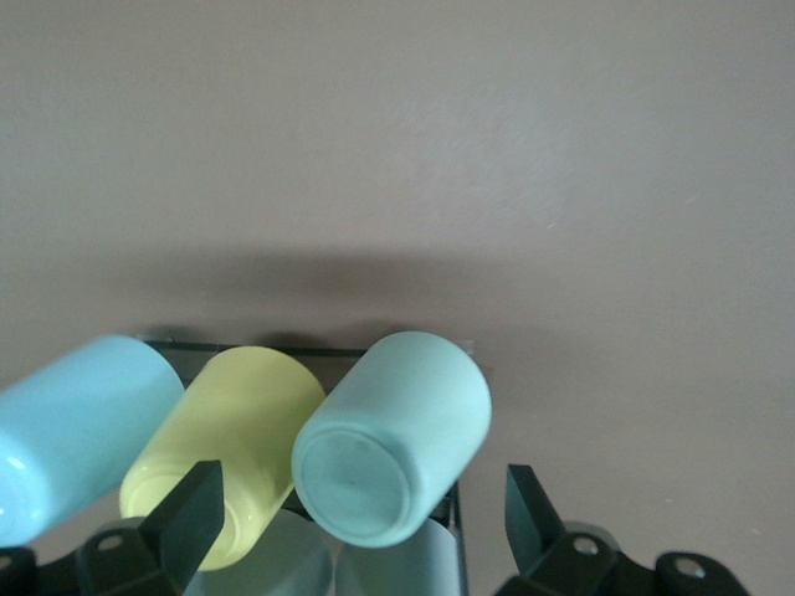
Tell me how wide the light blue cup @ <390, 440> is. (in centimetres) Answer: I'd put it at 6.3 centimetres.
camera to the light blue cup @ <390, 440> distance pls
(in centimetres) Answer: 17.9 centimetres, roughly.
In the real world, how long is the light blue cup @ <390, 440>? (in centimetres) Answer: 10.2 centimetres end to end.
